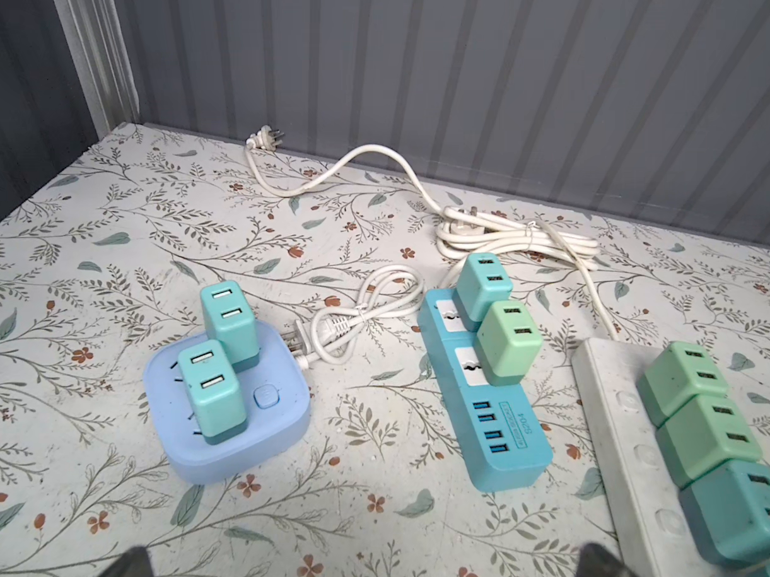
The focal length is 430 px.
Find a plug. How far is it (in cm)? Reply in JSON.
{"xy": [213, 386], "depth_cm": 23.3}
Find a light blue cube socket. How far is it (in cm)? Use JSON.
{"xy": [743, 520], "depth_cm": 22.7}
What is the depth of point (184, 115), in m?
0.596
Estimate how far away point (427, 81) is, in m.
0.515
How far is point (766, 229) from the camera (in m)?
0.568
